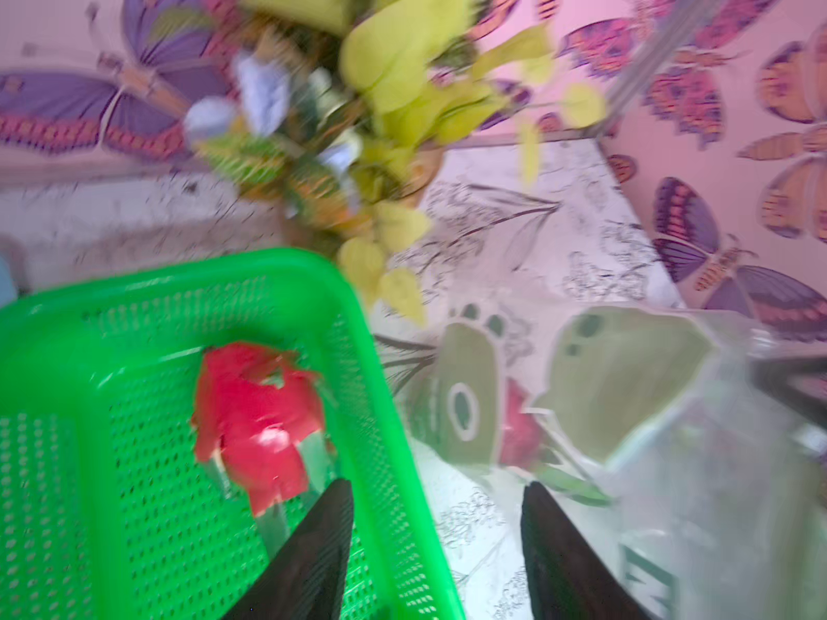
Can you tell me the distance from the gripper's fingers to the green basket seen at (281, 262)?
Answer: Close to 264mm.
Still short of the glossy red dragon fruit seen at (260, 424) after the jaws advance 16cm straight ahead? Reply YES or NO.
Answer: NO.
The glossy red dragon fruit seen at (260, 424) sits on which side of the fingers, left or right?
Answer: That's left.
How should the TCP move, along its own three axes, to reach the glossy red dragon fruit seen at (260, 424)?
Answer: It's 132mm left, 101mm down and 128mm forward in the gripper's frame.
